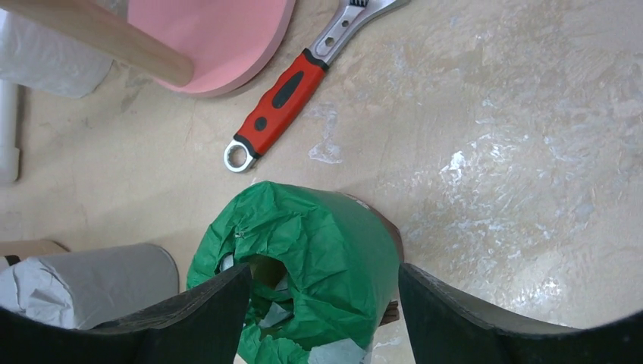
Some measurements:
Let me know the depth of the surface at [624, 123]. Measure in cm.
~24 cm
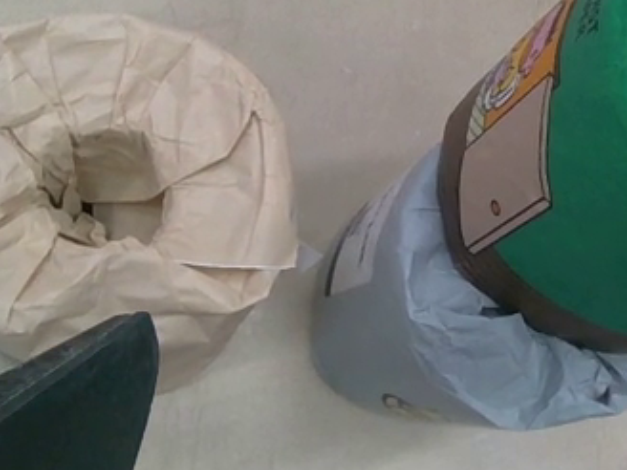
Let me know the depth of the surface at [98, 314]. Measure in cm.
~24 cm
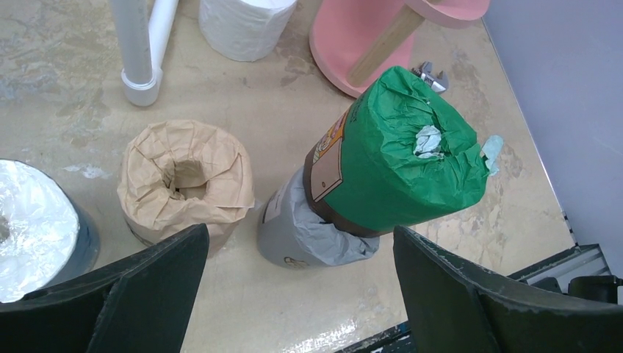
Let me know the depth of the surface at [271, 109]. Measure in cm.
~45 cm
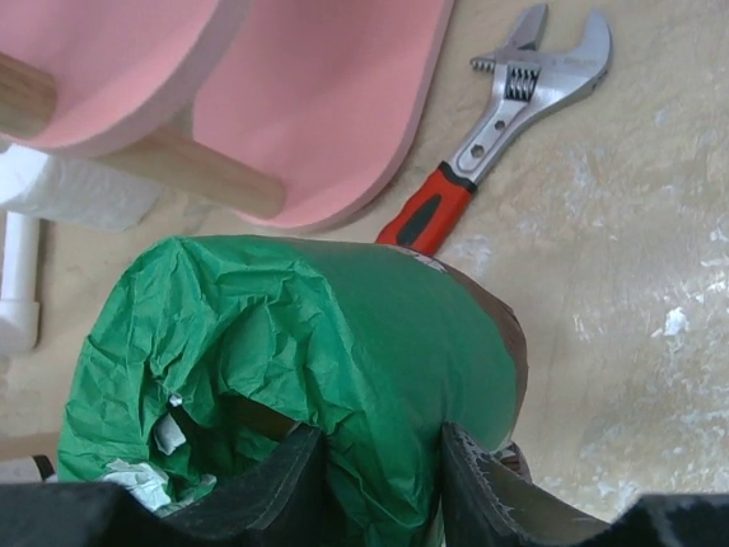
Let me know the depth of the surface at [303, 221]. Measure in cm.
~37 cm
